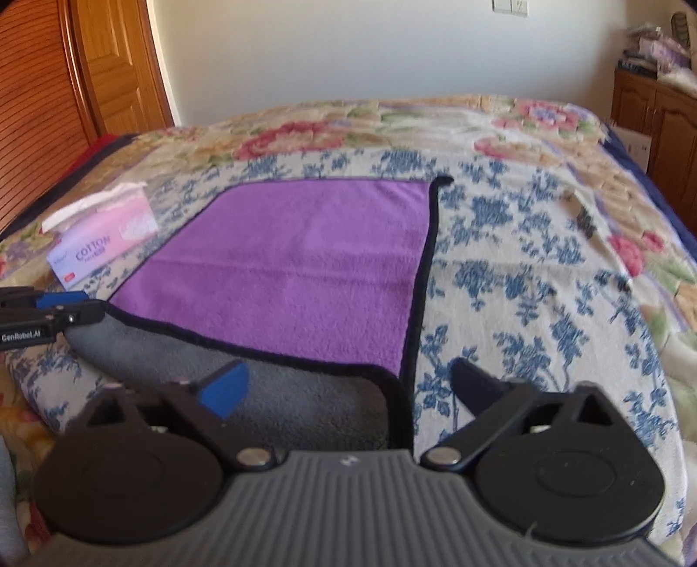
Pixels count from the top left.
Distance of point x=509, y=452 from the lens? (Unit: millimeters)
53
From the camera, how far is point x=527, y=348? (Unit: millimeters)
179
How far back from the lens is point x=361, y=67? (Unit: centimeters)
130.1
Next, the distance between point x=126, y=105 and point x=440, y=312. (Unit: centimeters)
189.1
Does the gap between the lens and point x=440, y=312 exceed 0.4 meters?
no
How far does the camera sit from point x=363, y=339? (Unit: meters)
0.196
